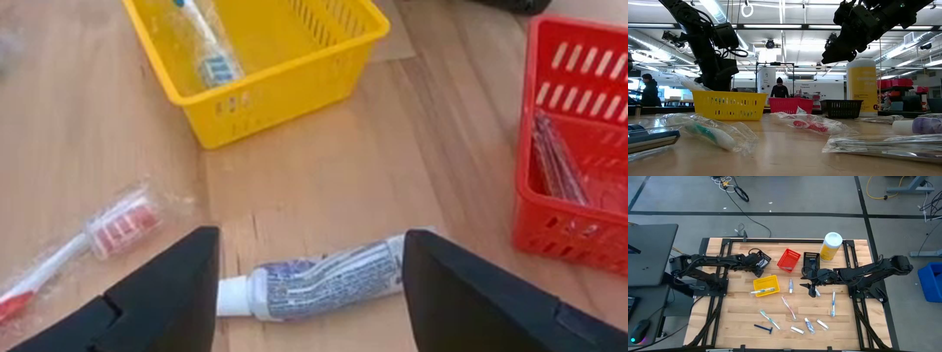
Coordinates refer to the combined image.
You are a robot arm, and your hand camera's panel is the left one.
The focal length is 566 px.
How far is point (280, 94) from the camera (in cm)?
28.5
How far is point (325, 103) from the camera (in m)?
0.314
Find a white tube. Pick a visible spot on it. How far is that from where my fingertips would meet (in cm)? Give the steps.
Where the fingertips would meet: at (324, 248), depth: about 10.9 cm
White tube: at (318, 279), depth: about 23.9 cm
Ahead = object depth - fingertip depth = 23.9 - 10.9 = 13.0 cm
Right of the fingertips: about 1.0 cm
Down from the fingertips: about 3.6 cm
Straight-line distance = sqrt(ahead^2 + right^2 + down^2) = sqrt(13.0^2 + 1.0^2 + 3.6^2) = 13.5 cm
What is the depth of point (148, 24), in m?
0.325
